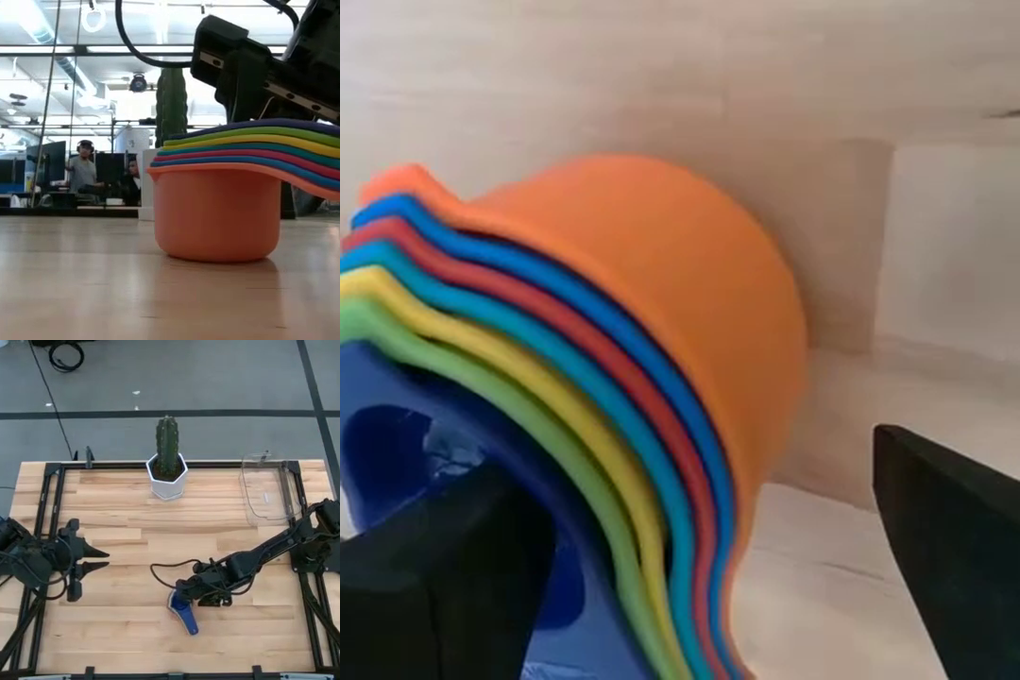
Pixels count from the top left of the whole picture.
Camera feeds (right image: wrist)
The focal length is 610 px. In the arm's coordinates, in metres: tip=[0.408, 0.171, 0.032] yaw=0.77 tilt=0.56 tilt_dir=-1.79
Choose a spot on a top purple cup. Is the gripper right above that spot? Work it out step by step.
Top purple cup: pixel (391, 445)
Going straight down, the gripper lands at: (724, 449)
Offset right in the picture ≈ -0.049 m
Offset up in the picture ≈ 0.004 m
Picture right, in the arm's axes = (cos(yaw), sin(yaw)) = (cos(0.77), sin(0.77)) = (0.718, 0.696)
Picture up, in the arm's axes = (-sin(yaw), cos(yaw)) = (-0.696, 0.718)
Move = offset right · picture right + offset up · picture up = -0.049 · (0.718, 0.696) + 0.004 · (-0.696, 0.718) = (-0.038, -0.031) m
New position = tip + move = (0.408, 0.171) + (-0.038, -0.031) = (0.370, 0.140) m
Length of the move = √((-0.038)² + (-0.031)²) = 0.049 m
Lined up (within 0.02 m)? 0.049 ≥ 0.02, so no
